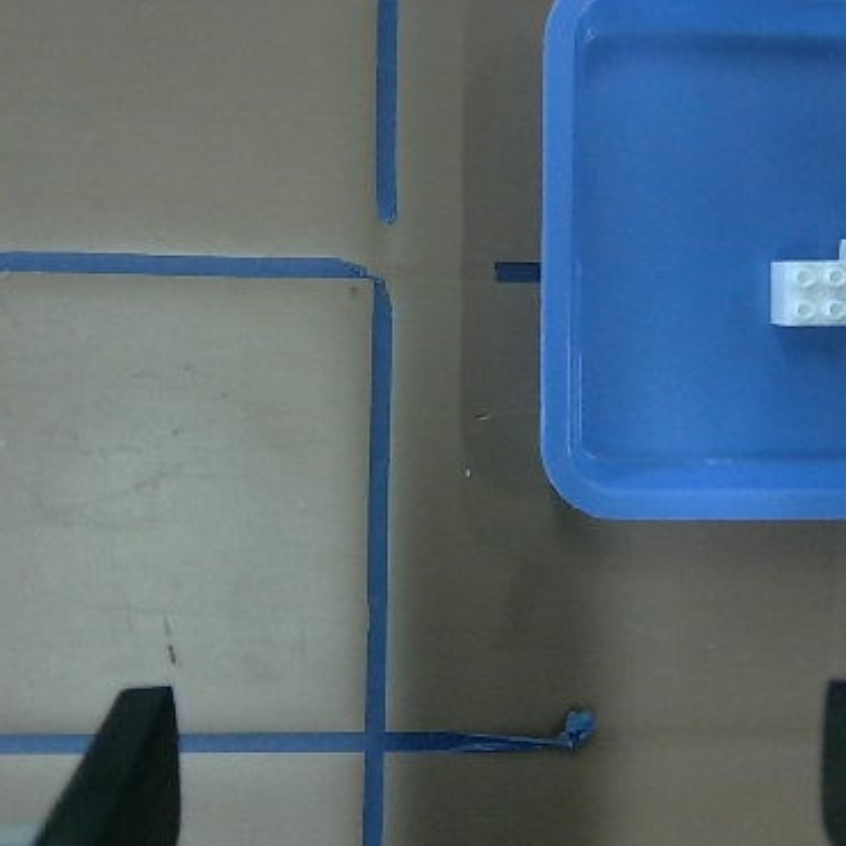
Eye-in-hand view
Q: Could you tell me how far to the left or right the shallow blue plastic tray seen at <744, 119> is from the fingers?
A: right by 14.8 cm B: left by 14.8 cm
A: A: right by 14.8 cm
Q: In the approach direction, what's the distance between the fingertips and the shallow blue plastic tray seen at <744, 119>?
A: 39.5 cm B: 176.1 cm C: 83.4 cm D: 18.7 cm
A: A: 39.5 cm
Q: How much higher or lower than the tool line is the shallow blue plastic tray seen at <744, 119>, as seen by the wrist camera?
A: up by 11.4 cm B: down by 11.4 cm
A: A: up by 11.4 cm
